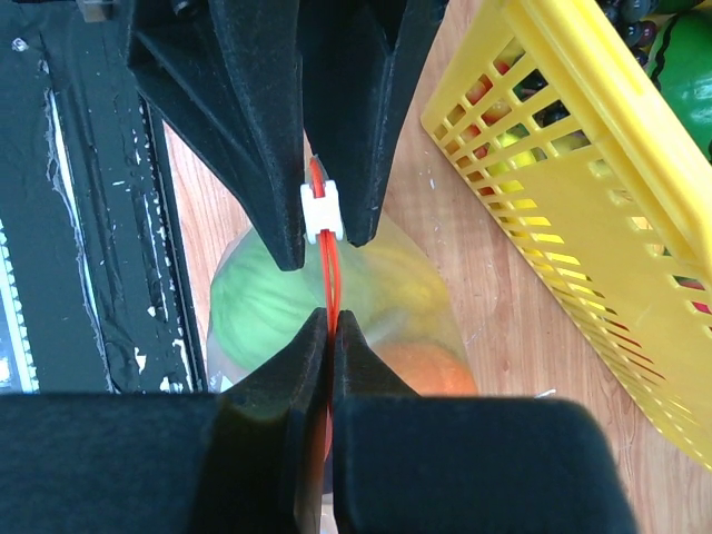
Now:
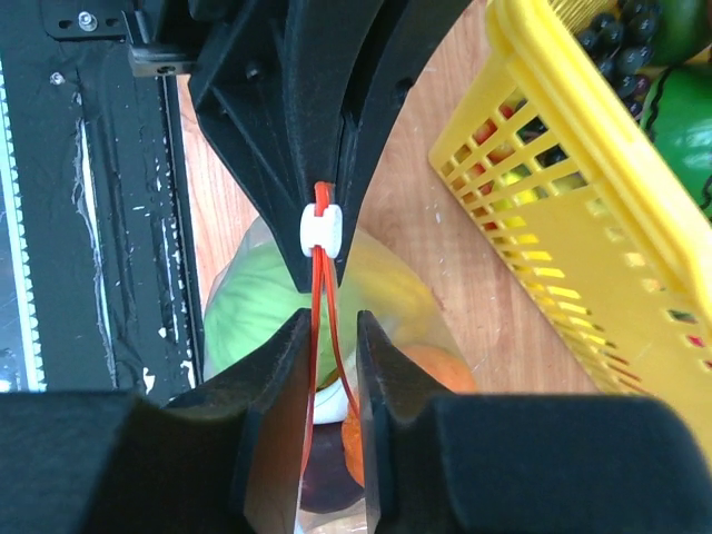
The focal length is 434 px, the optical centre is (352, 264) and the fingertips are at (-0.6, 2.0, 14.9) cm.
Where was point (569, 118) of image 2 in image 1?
[571, 69]
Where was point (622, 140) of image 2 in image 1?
[630, 93]
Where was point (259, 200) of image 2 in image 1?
[221, 168]
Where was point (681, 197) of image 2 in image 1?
[694, 153]
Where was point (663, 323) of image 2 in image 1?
[668, 288]
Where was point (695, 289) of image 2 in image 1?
[706, 254]
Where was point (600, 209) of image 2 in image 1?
[603, 170]
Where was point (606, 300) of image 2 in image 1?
[607, 266]
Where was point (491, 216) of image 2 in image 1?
[487, 180]
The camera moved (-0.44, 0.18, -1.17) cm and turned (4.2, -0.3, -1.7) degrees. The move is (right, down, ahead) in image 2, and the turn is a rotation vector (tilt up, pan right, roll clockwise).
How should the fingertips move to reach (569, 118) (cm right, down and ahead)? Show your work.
Same point in image 1: (571, 69)
Lens distortion: small
With the camera's turn undone = (571, 69) rotated by (-4.2, 0.3, 1.7) degrees = (573, 112)
Shift in y = 112 - 118 = -6 px, too small to triangulate
Estimated depth: about 14.9 cm
Right of the camera = (x - centre x) * depth / focal length = (569 - 352) * 14.9 / 434 = 7.5 cm
Down from the camera = (y - centre y) * depth / focal length = (118 - 264) * 14.9 / 434 = -5.0 cm
Offset = (right, down, depth) - fingertips = (7.5, -5.0, 14.9) - (-0.6, 2.0, 14.9) = (8.1, -7.0, 0.0) cm
Would the fingertips close on that exact spot? no
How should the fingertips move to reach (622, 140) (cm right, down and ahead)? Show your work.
Same point in image 1: (630, 93)
Lens distortion: small
With the camera's turn undone = (630, 93) rotated by (-4.2, 0.3, 1.7) degrees = (631, 136)
Shift in x = 631 - 622 = 9 px, too small to triangulate
Estimated depth: about 14.2 cm
Right of the camera = (x - centre x) * depth / focal length = (622 - 352) * 14.2 / 434 = 8.8 cm
Down from the camera = (y - centre y) * depth / focal length = (140 - 264) * 14.2 / 434 = -4.1 cm
Offset = (right, down, depth) - fingertips = (8.8, -4.1, 14.2) - (-0.6, 2.0, 14.9) = (9.4, -6.1, -0.7) cm
Would the fingertips close on that exact spot? no
